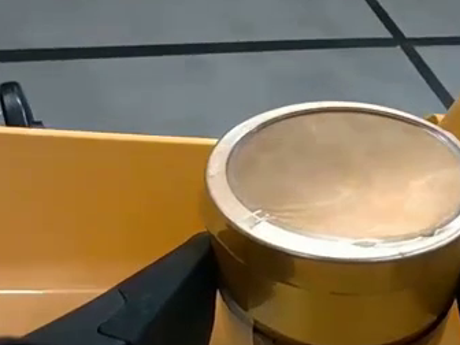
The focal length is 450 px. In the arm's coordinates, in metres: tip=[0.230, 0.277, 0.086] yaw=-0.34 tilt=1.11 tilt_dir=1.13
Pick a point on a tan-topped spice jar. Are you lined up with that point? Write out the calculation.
Tan-topped spice jar: at (338, 249)
Where the gripper would land if it went straight down: (338, 255)
Error right in the image ≈ -0.008 m
Error up in the image ≈ -0.017 m
Image right, in the arm's axes = (cos(yaw), sin(yaw)) = (cos(-0.34), sin(-0.34)) = (0.943, -0.333)
Image up, in the arm's axes = (-sin(yaw), cos(yaw)) = (0.333, 0.943)
Move = error right × image right + error up × image up = -0.008 × (0.943, -0.333) + (-0.017) × (0.333, 0.943) = (-0.013, -0.013) m
New position = tip + move = (0.230, 0.277) + (-0.013, -0.013) = (0.217, 0.264) m
Distance to move = √((-0.013)² + (-0.013)²) = 0.018 m
Lined up (within 0.02 m)? 0.018 < 0.02, so yes
